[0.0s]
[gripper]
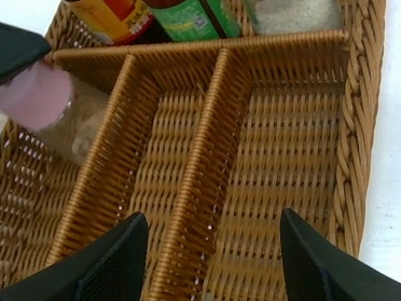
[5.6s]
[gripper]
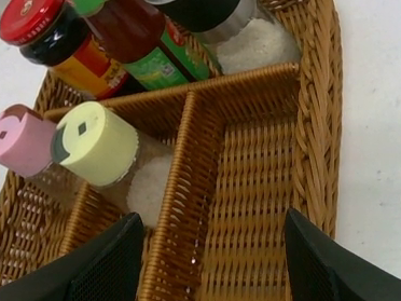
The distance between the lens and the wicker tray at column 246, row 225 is 30.3 cm.
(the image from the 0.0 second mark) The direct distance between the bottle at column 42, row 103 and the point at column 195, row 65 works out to 11.4 cm.
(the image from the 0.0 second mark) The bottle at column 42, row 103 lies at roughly 29.8 cm from the camera.
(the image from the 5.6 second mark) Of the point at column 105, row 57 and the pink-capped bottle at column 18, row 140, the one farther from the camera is the point at column 105, row 57.
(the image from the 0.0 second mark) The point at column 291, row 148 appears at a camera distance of 29.9 cm.
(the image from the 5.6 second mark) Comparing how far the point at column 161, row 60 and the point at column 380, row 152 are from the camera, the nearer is the point at column 380, row 152.
